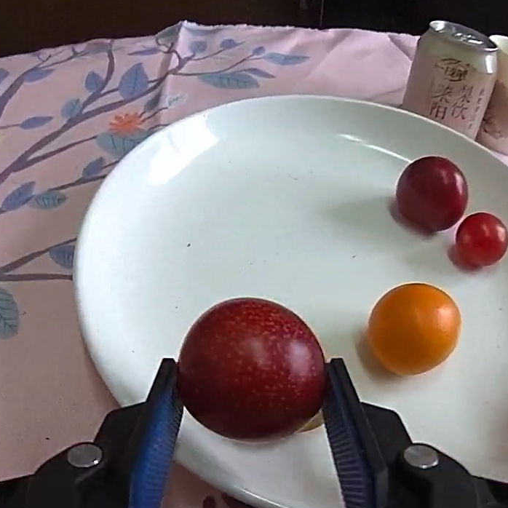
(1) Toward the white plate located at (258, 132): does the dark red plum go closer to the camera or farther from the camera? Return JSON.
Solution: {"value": "farther"}
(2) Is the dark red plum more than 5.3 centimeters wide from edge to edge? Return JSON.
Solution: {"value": false}
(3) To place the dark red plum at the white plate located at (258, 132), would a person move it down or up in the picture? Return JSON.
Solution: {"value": "up"}
